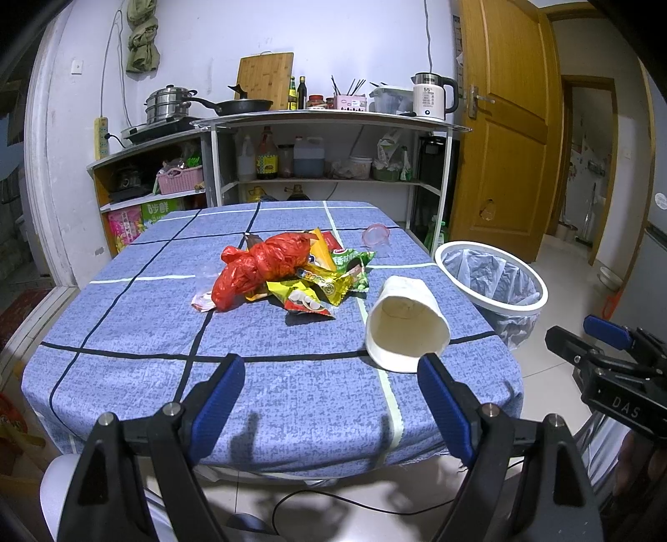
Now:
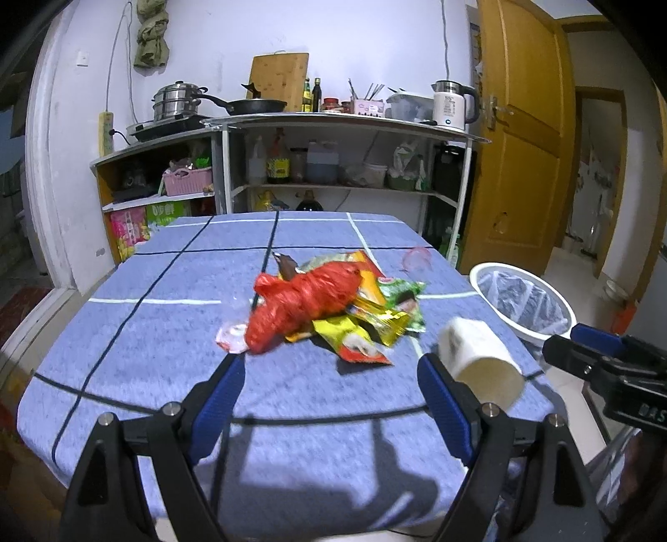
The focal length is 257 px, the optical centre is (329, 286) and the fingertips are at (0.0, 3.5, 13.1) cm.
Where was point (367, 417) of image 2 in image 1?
[303, 358]
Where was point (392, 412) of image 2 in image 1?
[326, 355]
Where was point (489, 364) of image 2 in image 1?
[416, 315]
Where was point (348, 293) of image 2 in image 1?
[294, 257]
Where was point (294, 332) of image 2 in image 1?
[252, 292]
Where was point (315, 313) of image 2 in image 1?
[267, 275]
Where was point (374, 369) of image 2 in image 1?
[317, 321]
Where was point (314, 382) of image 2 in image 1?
[264, 331]
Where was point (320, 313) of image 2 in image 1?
[272, 275]
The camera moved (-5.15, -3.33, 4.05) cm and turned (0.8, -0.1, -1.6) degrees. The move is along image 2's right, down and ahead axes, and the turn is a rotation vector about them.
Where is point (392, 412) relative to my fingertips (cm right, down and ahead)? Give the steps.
Match in image 1: (326, 355)
Lens distortion: too large to triangulate
Estimated depth ≈ 17.5 cm
Right of the camera ≈ 4.8 cm
Down from the camera ≈ 9.7 cm
From the fingertips = (right, down, depth) - fingertips = (4.8, 9.7, 17.5) - (0.0, 3.5, 13.1) = (4.8, 6.2, 4.4) cm
Between the fingers? no
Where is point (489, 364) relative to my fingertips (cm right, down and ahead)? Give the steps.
Match in image 1: (416, 315)
Lens distortion: too large to triangulate
Estimated depth ≈ 13.8 cm
Right of the camera ≈ 10.4 cm
Down from the camera ≈ 5.1 cm
From the fingertips = (right, down, depth) - fingertips = (10.4, 5.1, 13.8) - (0.0, 3.5, 13.1) = (10.4, 1.6, 0.7) cm
Between the fingers? no
